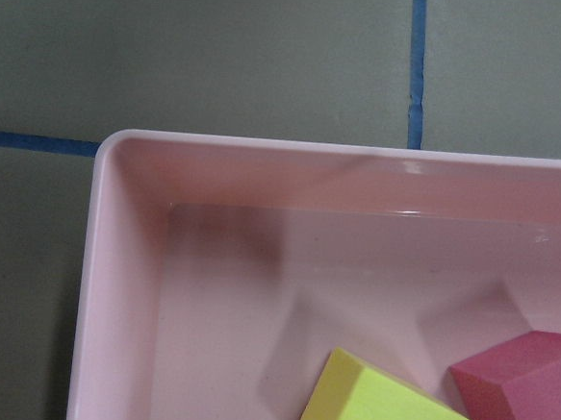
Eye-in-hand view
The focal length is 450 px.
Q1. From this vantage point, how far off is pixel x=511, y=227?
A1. 29.8 cm

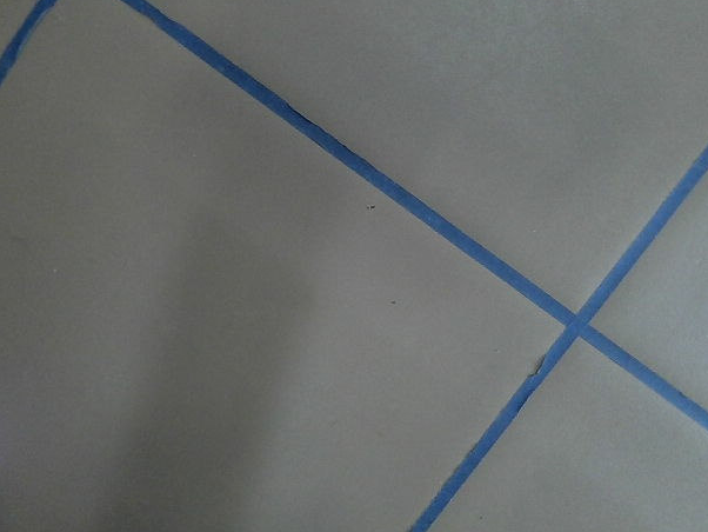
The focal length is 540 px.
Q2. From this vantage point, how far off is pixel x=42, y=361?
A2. 36.4 cm

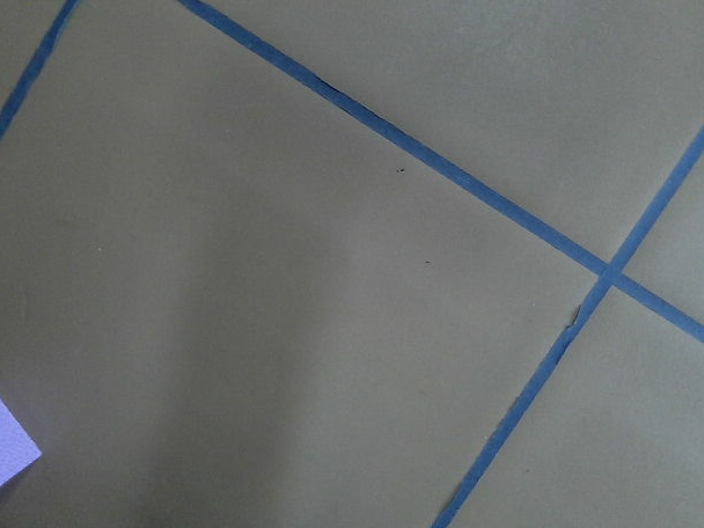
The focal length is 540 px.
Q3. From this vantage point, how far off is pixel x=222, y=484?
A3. 38.1 cm

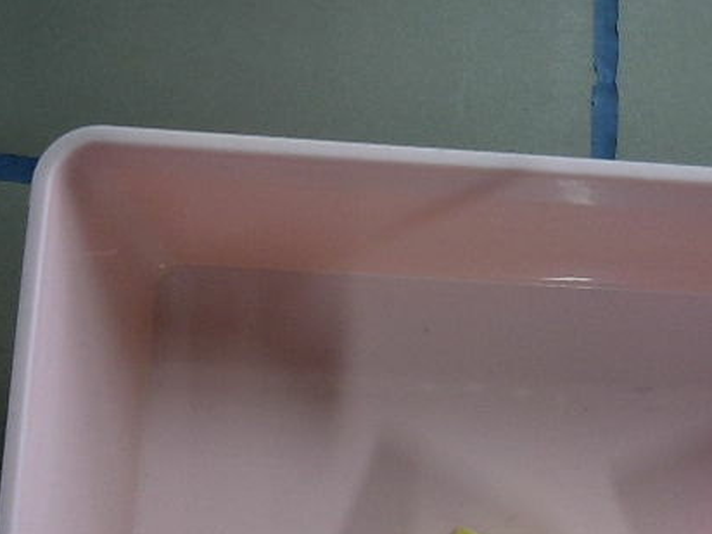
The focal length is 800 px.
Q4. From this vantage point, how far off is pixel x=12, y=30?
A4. 29.6 cm

